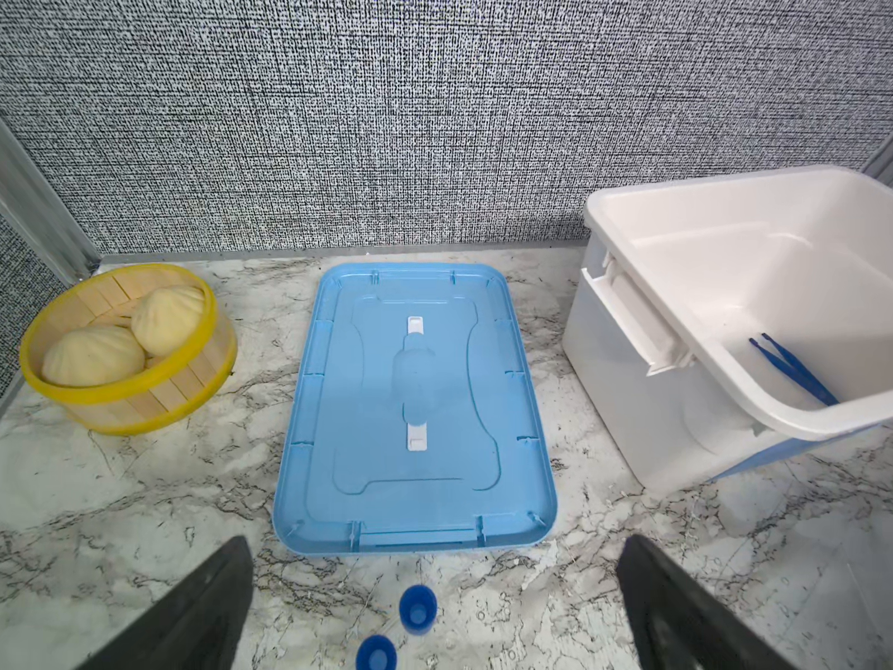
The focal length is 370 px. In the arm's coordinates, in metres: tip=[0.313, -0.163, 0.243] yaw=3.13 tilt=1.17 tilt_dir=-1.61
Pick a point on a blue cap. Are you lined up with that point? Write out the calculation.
Blue cap: at (419, 601)
Going straight down, the gripper lands at: (420, 609)
Gap right in the picture: about 0.000 m
Gap up in the picture: about 0.002 m
Picture right, in the arm's axes = (cos(yaw), sin(yaw)) = (cos(3.13), sin(3.13)) = (-1.000, 0.012)
Picture up, in the arm's axes = (-sin(yaw), cos(yaw)) = (-0.012, -1.000)
Move = gap right * picture right + gap up * picture up = 0.000 * (-1.000, 0.012) + 0.002 * (-0.012, -1.000) = (0.000, -0.002) m
New position = tip + move = (0.313, -0.163) + (0.000, -0.002) = (0.313, -0.165) m
Distance to move = sqrt(0.000^2 + (-0.002)^2) = 0.002 m
Lined up (within 0.02 m)? 0.002 < 0.02, so yes
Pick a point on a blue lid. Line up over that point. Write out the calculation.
Blue lid: at (416, 466)
Going straight down, the gripper lands at: (420, 609)
Gap right in the picture: about 0.002 m
Gap up in the picture: about 0.124 m
Picture right, in the arm's axes = (cos(yaw), sin(yaw)) = (cos(3.13), sin(3.13)) = (-1.000, 0.012)
Picture up, in the arm's axes = (-sin(yaw), cos(yaw)) = (-0.012, -1.000)
Move = gap right * picture right + gap up * picture up = 0.002 * (-1.000, 0.012) + 0.124 * (-0.012, -1.000) = (-0.003, -0.124) m
New position = tip + move = (0.313, -0.163) + (-0.003, -0.124) = (0.310, -0.287) m
Distance to move = sqrt((-0.003)^2 + (-0.124)^2) = 0.124 m
Lined up before the move (within 0.02 m)? 0.124 >= 0.02, so no
